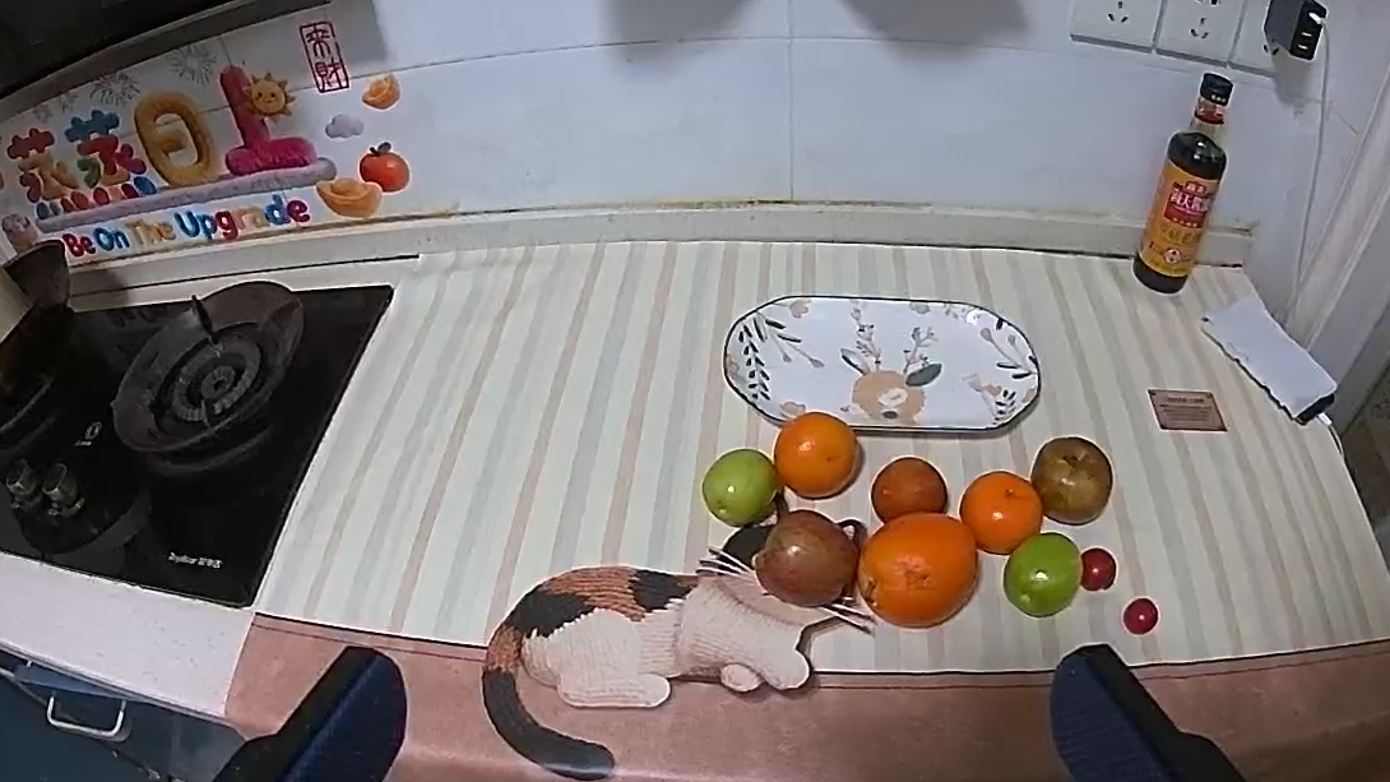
Guess the length of the oval patterned plate. Answer in inches. Format: JSON -> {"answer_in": 11.1}
Say how far the gas stove located at column 193, row 422 is from the oval patterned plate located at column 884, row 365. Answer in inches. Format: JSON -> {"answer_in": 26.9}
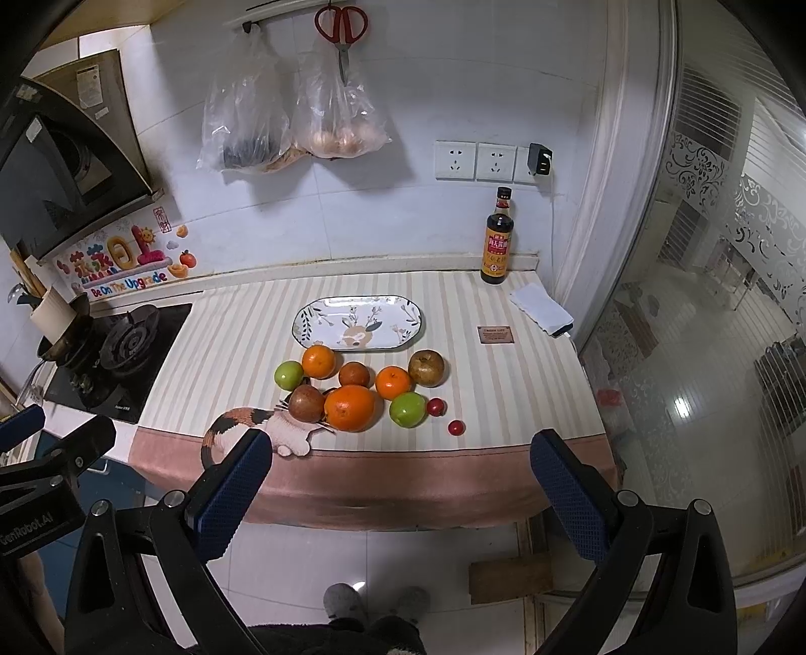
Guess the length of the plate. Answer in inches. Format: JSON -> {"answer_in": 11.3}
Say how far the striped mat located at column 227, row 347 is from the plate located at column 323, row 312. Answer in inches. Format: JSON -> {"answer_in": 9.7}
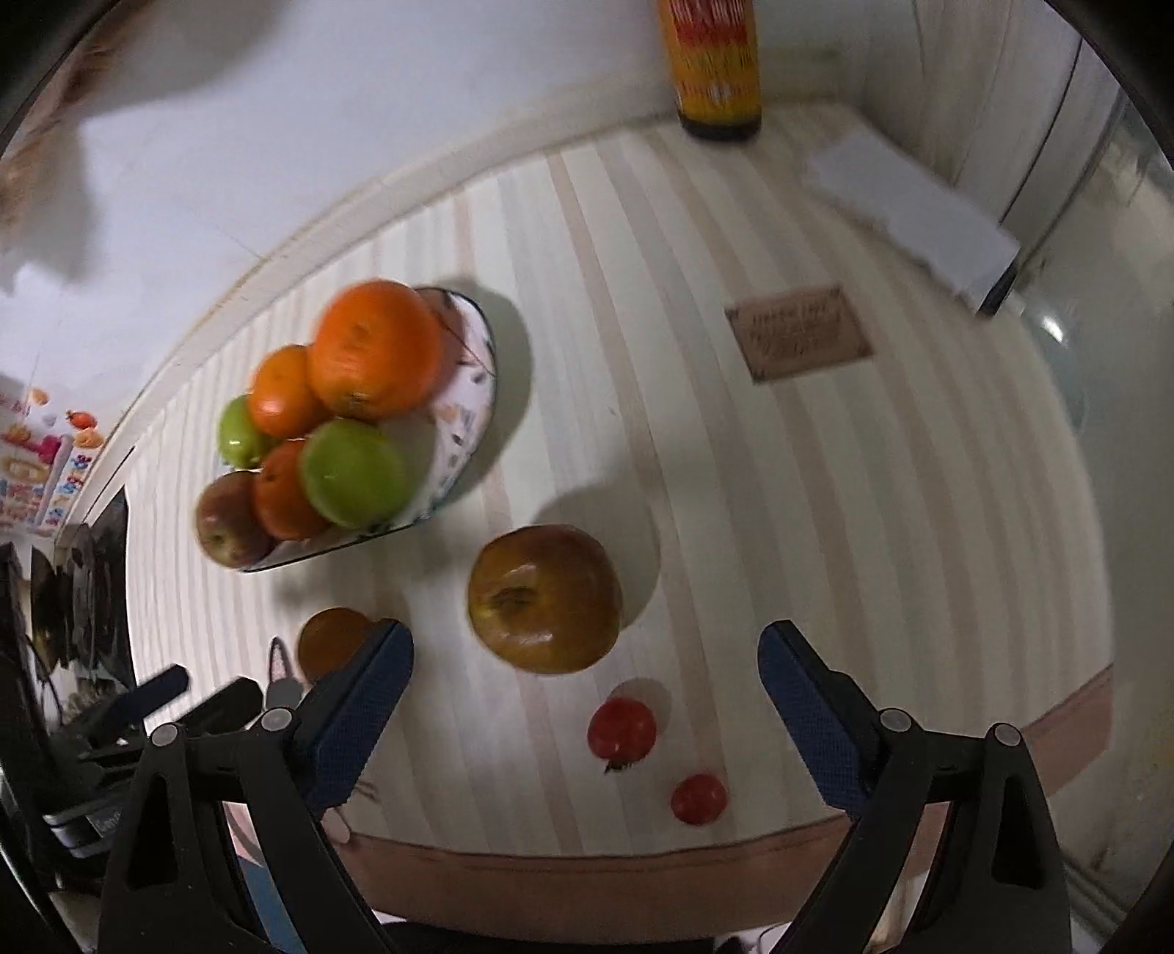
Say how far the brown card located at column 799, row 332 is from the patterned bowl located at column 469, row 410. Answer in inches. Format: JSON -> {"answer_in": 7.2}
